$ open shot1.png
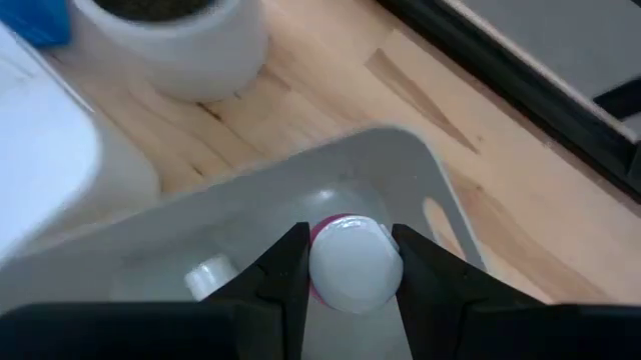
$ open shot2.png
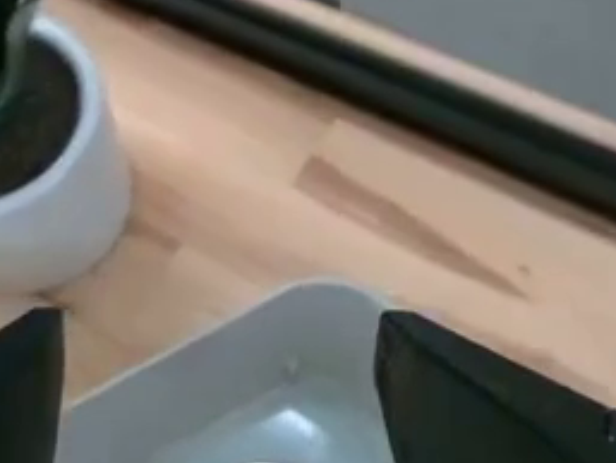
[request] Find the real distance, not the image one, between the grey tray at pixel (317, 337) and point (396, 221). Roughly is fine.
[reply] About 86 mm.
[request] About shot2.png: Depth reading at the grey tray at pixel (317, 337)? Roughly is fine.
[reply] About 273 mm.
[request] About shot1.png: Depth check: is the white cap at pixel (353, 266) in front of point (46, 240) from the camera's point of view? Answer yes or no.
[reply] Yes.
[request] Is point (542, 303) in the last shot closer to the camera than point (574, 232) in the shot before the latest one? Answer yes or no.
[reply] No.
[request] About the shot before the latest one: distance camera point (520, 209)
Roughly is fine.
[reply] About 224 mm.
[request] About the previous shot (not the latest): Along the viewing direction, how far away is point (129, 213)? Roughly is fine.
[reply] About 131 mm.
